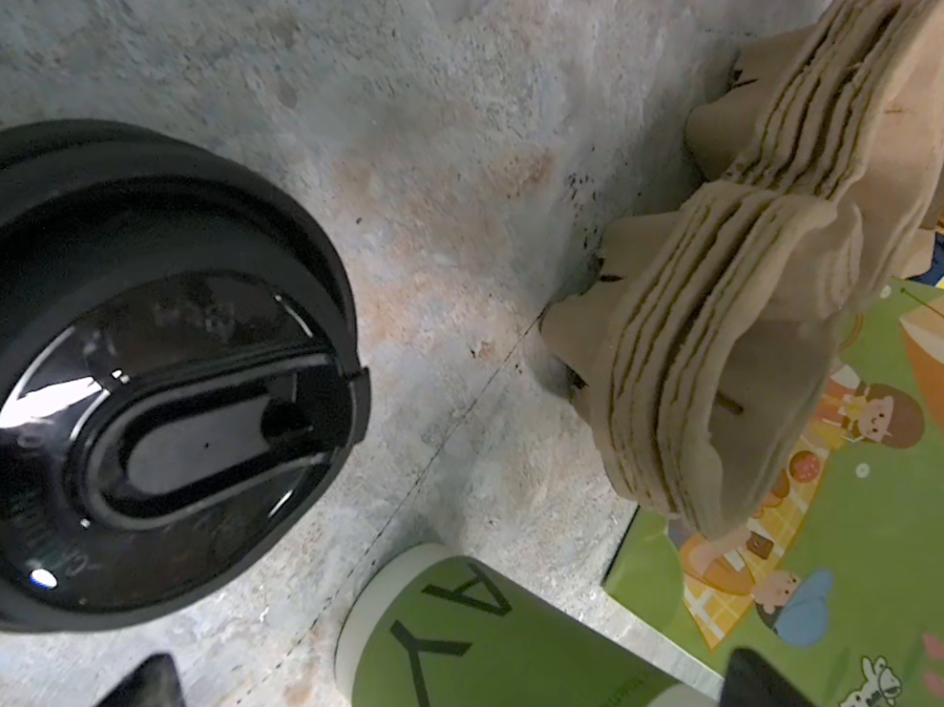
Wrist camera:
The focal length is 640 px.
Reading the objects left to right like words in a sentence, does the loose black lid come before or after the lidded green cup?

before

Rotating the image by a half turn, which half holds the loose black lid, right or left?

right

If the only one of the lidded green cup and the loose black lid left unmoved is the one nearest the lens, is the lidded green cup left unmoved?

no

